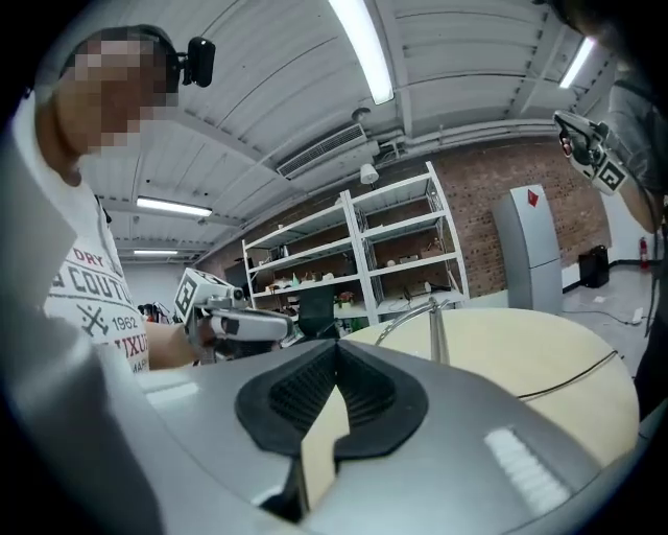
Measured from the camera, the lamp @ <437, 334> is 22 centimetres away.
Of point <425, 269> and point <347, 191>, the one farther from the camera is point <425, 269>.
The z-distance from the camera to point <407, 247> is 201 centimetres.
